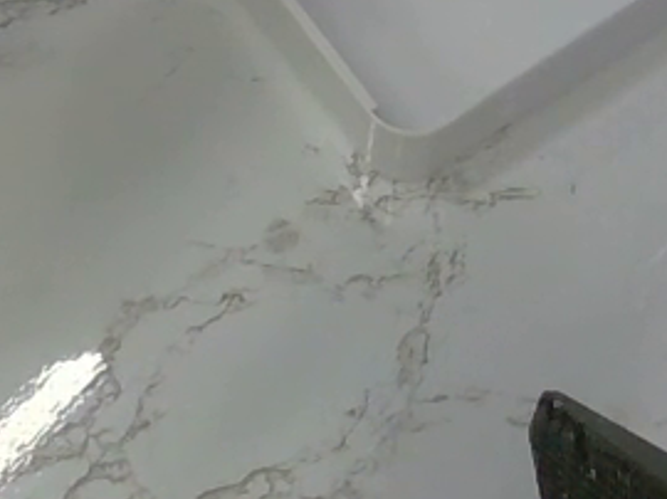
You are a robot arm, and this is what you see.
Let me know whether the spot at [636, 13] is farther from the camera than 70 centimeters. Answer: No
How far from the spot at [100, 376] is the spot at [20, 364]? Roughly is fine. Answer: Roughly 3 centimeters
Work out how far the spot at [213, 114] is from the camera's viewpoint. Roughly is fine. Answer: Roughly 38 centimeters
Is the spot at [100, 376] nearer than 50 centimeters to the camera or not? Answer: Yes
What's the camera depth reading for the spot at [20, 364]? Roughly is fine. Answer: Roughly 35 centimeters
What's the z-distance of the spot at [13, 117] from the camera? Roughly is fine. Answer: Roughly 38 centimeters
